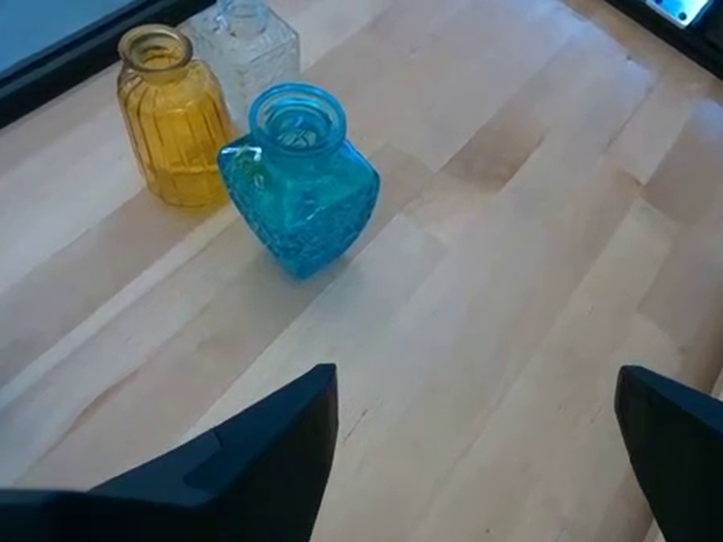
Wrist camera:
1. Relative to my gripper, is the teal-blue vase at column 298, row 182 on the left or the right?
Left
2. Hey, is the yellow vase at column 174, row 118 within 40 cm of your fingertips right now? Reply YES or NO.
YES
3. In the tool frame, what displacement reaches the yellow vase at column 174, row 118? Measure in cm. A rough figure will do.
16 cm to the left / 5 cm up / 21 cm forward
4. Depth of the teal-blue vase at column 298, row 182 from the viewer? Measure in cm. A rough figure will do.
27 cm
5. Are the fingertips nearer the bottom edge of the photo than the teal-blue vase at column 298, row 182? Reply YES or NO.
YES
